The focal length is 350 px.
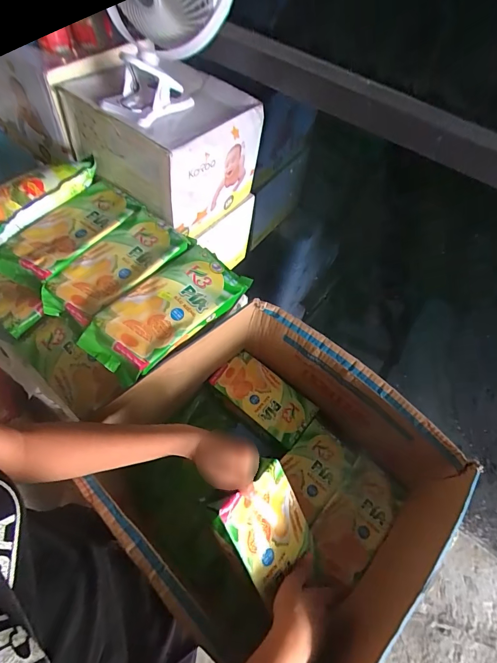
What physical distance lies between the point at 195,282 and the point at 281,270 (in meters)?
0.69

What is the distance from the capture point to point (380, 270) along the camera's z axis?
3.779ft

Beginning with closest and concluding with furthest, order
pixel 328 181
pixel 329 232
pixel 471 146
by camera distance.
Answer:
pixel 471 146 → pixel 328 181 → pixel 329 232

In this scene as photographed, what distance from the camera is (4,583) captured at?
0.22 metres

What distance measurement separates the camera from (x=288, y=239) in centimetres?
105.3

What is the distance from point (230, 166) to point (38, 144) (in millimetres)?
383

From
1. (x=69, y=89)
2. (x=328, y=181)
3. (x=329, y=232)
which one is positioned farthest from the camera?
(x=329, y=232)

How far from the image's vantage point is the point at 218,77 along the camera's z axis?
0.61 meters

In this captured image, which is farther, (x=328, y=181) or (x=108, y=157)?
(x=328, y=181)

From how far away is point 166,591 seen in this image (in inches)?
15.68

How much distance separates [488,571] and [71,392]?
57.81 inches

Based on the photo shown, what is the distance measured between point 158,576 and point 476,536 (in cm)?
126.4

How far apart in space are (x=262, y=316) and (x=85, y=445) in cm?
34.9

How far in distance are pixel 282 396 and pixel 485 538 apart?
1044 mm

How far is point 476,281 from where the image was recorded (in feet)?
3.73

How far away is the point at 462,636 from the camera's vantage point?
1106 millimetres

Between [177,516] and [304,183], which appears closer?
[177,516]

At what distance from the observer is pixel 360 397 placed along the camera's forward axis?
0.60 metres

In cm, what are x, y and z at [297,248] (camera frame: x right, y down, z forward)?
(15.1, -25.4, 107.6)

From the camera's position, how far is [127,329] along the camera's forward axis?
0.50 m

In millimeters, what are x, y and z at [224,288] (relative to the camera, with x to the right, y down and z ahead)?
(-39, -69, 559)

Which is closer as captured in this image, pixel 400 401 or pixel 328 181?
pixel 400 401

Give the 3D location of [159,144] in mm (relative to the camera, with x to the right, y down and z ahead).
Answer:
(-125, -263, 496)
